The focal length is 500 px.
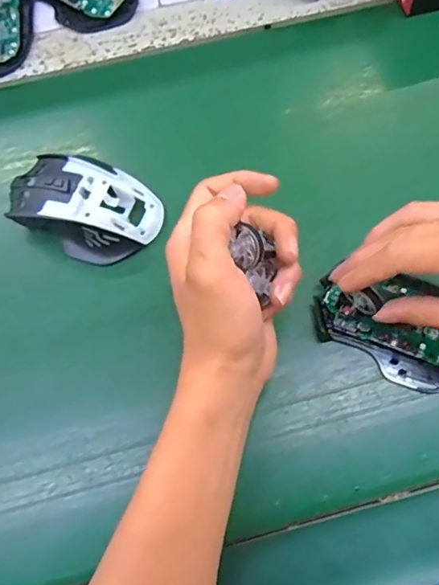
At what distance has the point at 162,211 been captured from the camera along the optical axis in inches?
15.21

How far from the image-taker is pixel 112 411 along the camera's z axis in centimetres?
34.3

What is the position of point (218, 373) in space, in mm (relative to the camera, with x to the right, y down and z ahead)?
(0, 42, 260)

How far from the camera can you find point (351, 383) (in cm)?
33.0

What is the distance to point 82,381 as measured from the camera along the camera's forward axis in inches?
13.79

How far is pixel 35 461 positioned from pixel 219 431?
0.142 metres

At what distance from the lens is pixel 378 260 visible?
0.277 m

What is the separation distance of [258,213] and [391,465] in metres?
0.180

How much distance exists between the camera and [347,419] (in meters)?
0.324

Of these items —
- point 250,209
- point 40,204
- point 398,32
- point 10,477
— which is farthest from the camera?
point 398,32

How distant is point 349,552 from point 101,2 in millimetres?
494

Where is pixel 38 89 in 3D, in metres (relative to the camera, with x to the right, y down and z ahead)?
(-0.157, -0.177, 0.445)

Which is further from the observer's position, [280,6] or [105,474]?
[280,6]

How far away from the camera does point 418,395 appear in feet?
1.053

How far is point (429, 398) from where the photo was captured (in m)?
0.320

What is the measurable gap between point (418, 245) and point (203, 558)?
0.648 ft

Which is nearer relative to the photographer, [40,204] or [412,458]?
[412,458]

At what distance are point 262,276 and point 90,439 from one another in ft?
0.530

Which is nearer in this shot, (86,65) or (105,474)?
(105,474)

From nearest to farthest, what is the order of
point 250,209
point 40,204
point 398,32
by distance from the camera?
point 250,209
point 40,204
point 398,32

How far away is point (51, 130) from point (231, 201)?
241 mm

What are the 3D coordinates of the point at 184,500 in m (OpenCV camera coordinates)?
(-0.017, 0.103, 0.250)

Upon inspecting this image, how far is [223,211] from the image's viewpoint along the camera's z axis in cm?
25.1
